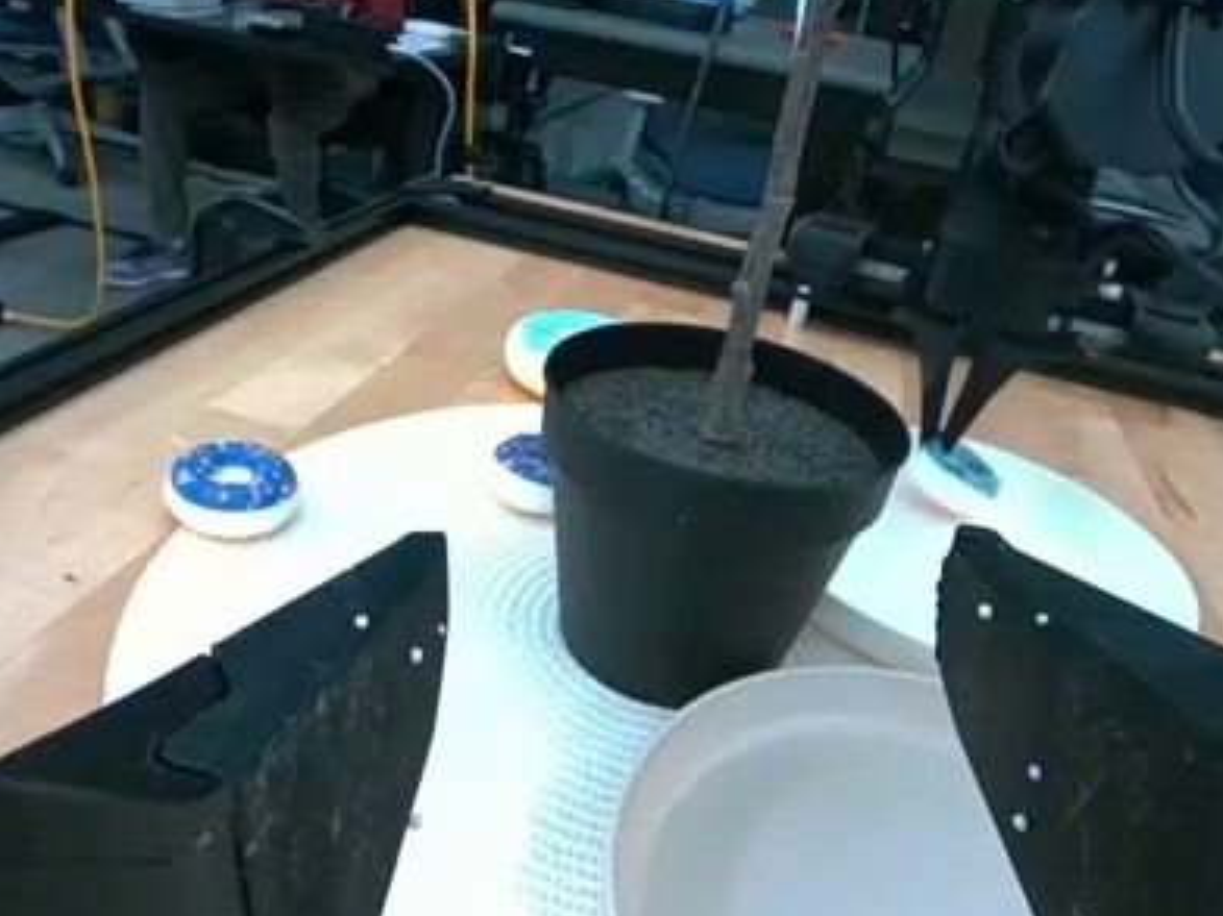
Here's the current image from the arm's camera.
Input: The blue-iced donut @ (233, 483): how wide?
Output: 47 mm
Input: How far does the white plate @ (802, 833) lie from the point of view of this shot?
Output: 296 mm
